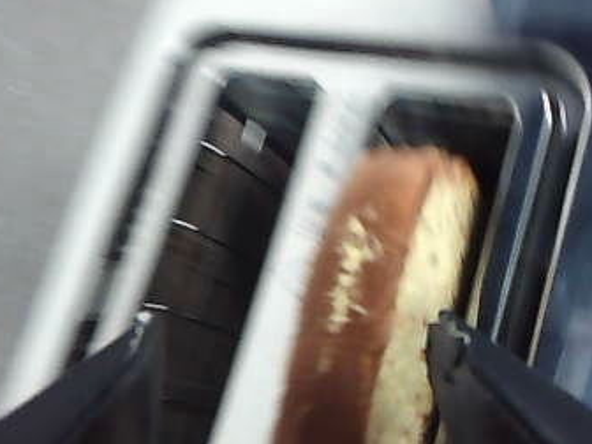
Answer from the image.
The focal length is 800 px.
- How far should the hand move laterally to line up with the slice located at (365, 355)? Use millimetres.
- Just about 13 millimetres to the right.
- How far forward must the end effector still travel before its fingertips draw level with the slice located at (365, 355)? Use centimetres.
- The slice located at (365, 355): 1.7 centimetres.
